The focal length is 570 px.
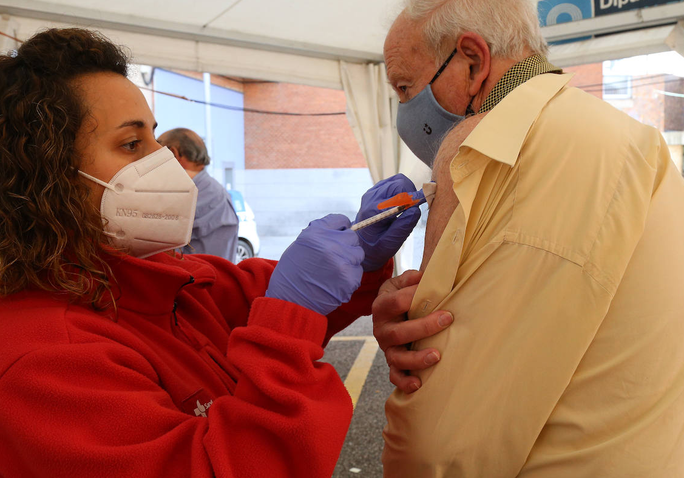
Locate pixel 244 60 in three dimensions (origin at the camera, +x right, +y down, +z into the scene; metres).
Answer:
(-0.85, -1.55, 4.94)

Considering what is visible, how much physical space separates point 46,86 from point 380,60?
15.6 ft

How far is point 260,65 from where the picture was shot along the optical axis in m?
5.01

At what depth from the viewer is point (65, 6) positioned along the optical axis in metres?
3.96

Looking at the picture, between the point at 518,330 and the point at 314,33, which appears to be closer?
the point at 518,330

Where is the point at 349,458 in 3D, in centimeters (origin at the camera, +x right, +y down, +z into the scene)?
(4, 118, 308)

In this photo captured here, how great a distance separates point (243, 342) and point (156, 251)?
0.40 m

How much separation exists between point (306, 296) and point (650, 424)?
62 centimetres

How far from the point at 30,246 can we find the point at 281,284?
0.46 m

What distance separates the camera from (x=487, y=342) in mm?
967

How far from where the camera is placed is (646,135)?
1025 mm

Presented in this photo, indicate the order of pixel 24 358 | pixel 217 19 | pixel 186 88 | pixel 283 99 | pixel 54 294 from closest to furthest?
1. pixel 24 358
2. pixel 54 294
3. pixel 217 19
4. pixel 186 88
5. pixel 283 99

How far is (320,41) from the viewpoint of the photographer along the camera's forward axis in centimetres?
511

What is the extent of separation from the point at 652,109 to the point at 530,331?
22987mm

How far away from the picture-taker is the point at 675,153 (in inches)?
810

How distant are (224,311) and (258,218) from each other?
17.5 metres

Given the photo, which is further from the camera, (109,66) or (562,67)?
(562,67)

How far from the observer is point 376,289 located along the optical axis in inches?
64.9

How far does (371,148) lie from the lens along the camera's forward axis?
5820mm

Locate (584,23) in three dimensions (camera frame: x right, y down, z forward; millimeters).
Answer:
(1726, -1538, 4127)

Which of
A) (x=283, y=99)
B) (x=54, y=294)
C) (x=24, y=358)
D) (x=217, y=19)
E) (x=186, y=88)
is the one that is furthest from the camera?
(x=283, y=99)

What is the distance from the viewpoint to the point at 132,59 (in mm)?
1348

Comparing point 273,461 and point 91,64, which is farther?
point 91,64
